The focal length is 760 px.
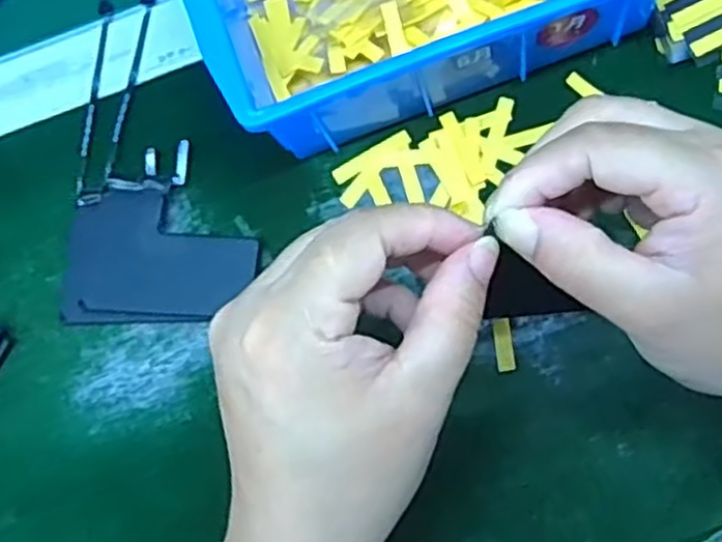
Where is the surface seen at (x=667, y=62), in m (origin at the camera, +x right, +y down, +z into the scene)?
(0.146, -0.099, 0.336)

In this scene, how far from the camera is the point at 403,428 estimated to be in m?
0.210

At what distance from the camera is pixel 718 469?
0.976 ft

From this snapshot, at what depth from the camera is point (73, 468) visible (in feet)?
1.165

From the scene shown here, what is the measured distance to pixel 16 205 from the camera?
38.9 cm

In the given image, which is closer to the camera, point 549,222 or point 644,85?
point 549,222

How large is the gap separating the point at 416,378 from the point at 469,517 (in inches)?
5.14

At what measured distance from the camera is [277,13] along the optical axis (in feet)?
1.190

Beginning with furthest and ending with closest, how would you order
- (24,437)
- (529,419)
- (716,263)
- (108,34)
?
1. (108,34)
2. (24,437)
3. (529,419)
4. (716,263)

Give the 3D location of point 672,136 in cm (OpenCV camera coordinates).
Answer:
(8.9, -3.8, 20.3)

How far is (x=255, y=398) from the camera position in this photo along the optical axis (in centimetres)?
20.9

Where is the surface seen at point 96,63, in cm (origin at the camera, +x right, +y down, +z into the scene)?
(-12.7, -10.4, 40.1)

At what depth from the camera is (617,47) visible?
0.345m

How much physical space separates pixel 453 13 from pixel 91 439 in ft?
0.806

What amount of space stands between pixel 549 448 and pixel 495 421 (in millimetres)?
25

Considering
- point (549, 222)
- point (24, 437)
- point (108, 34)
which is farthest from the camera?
point (108, 34)

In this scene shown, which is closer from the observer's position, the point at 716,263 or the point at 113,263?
the point at 716,263

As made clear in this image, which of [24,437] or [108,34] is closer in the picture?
[24,437]

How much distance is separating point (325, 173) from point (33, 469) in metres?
0.177

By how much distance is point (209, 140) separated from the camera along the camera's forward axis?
1.238 feet

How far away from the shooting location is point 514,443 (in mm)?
318

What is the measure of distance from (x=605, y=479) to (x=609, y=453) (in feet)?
0.035

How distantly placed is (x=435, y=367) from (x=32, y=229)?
244 mm
